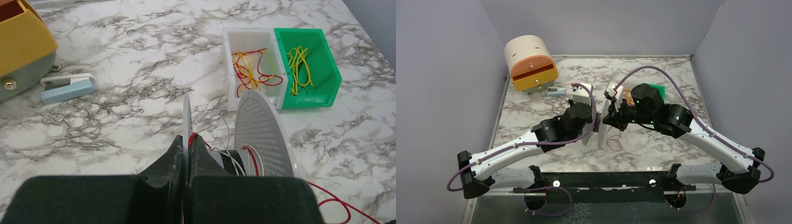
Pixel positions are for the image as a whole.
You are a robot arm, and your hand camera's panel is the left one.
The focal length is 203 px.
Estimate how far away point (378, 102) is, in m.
0.506
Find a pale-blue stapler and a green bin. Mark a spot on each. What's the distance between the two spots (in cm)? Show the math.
Pale-blue stapler: at (65, 87), depth ≈ 41.6 cm
Green bin: at (330, 58), depth ≈ 44.3 cm
Gap in the image plane ≈ 57.1 cm
Depth gap = 44.3 - 41.6 = 2.7 cm
Distance = √(gap in the image plane² + depth gap²) = √(57.1² + 2.7²) = 57.2 cm
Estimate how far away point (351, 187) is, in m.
0.418
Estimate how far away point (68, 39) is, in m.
0.495
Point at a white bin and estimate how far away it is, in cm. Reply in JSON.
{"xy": [247, 31], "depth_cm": 45.4}
